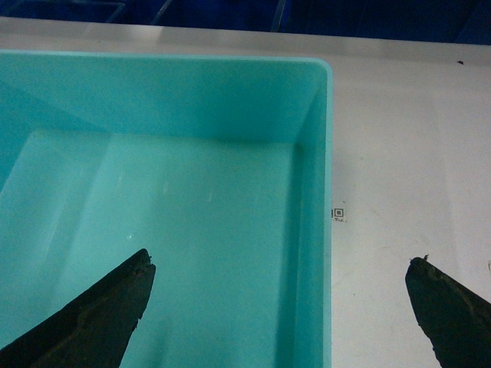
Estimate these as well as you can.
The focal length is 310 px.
1. The bin located at (327, 231) within 5 in of the fingers' ends?
Yep
2. The small square tag located at (337, 214) within 10 in of the fingers' ends?
Yep
